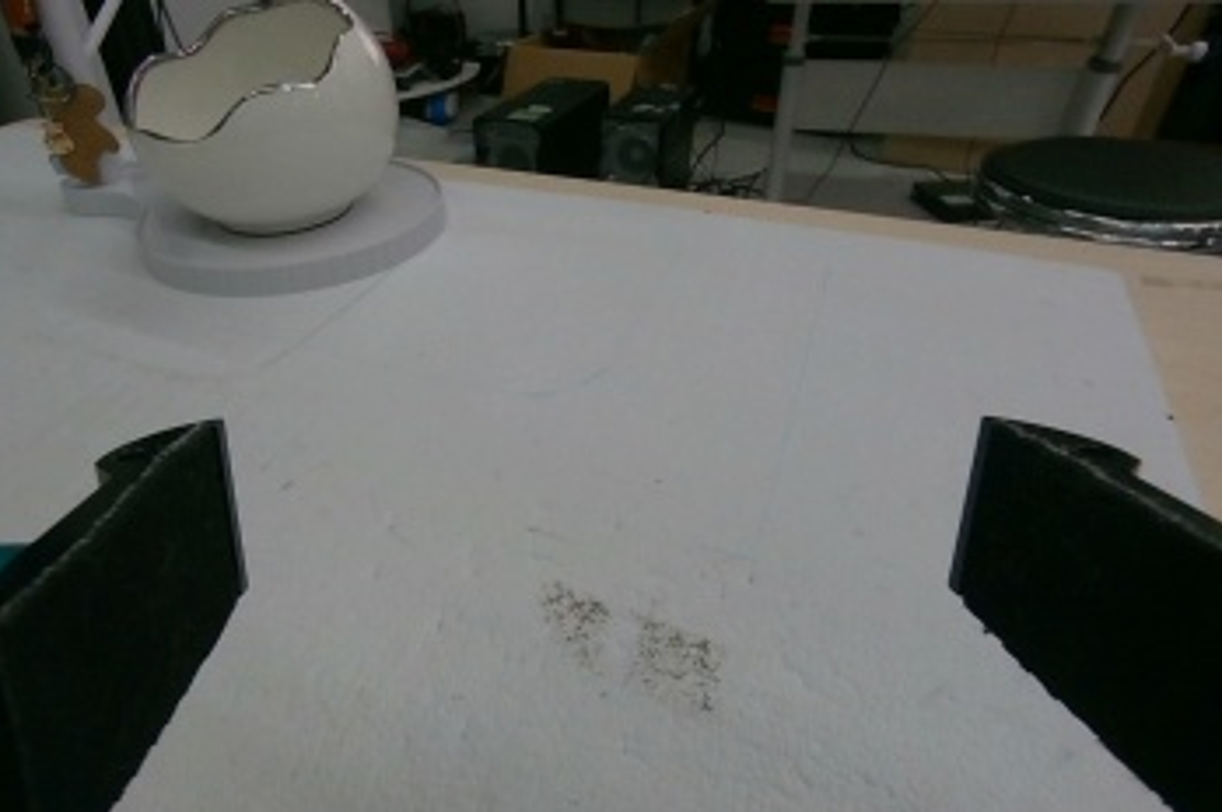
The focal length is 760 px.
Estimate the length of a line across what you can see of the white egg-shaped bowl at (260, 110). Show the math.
Actual size: about 13.4 cm
Opposite edges: (131, 117), (397, 117)
Size in the image = 397 - 131 = 266 px
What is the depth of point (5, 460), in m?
0.27
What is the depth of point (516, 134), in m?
1.62
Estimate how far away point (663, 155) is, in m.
1.71
